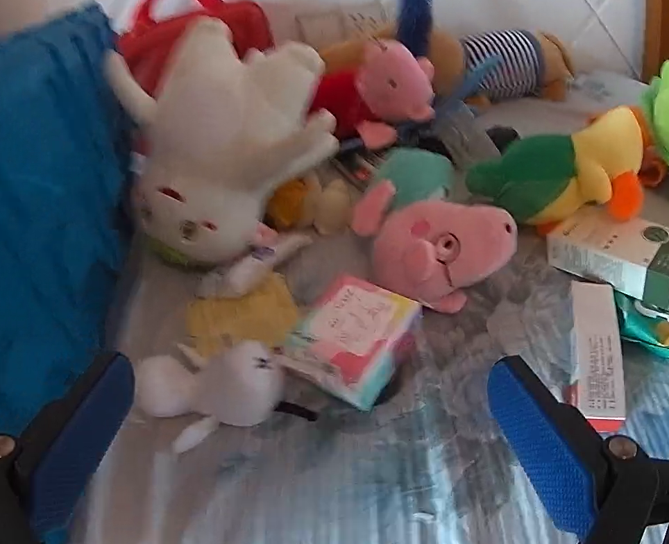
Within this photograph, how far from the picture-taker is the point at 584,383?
270mm

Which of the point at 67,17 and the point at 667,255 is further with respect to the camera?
the point at 67,17

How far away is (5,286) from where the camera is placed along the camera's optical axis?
19.6cm

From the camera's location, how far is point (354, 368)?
10.77 inches

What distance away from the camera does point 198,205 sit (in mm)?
388

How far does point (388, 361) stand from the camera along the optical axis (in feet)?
0.949

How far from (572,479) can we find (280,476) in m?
0.251

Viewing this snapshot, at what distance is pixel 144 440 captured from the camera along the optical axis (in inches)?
11.84

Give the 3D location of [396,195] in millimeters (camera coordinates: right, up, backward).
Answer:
(58, 70, -386)

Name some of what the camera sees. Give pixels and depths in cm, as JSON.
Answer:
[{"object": "pastel box", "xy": [353, 338], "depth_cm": 28.8}, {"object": "small pale plush rabbit", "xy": [214, 387], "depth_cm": 29.6}]

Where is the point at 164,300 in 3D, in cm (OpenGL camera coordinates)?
(-17.8, -3.2, -42.2)

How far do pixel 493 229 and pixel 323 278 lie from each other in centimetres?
17.7

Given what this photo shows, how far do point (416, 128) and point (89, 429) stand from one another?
1.705 ft

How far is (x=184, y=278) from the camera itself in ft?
1.455

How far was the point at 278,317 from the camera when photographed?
1.261 ft

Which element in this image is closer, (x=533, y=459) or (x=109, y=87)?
(x=533, y=459)

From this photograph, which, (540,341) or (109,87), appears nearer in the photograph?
(540,341)

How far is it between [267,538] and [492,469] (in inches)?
6.27
